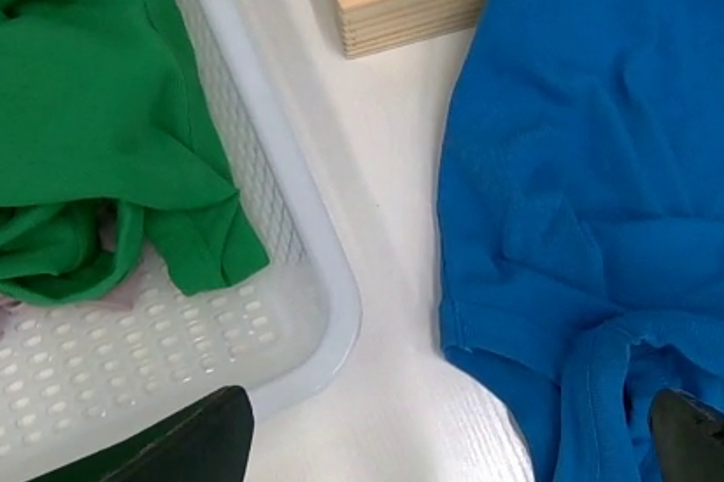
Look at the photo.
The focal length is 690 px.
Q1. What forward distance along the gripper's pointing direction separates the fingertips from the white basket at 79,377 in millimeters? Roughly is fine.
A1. 125mm along the approach axis.

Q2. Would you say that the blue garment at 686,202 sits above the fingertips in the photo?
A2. Yes.

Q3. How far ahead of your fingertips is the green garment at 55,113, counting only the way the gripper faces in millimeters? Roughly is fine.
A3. 164mm along the approach axis.

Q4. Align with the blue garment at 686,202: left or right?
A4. Confirmed: right.

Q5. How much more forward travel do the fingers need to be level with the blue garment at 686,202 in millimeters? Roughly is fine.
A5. It's 225mm.

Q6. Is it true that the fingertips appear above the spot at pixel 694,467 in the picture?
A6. Yes.

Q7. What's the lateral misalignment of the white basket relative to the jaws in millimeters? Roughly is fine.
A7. Looks like 201mm left.

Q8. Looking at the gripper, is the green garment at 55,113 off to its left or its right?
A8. Left.

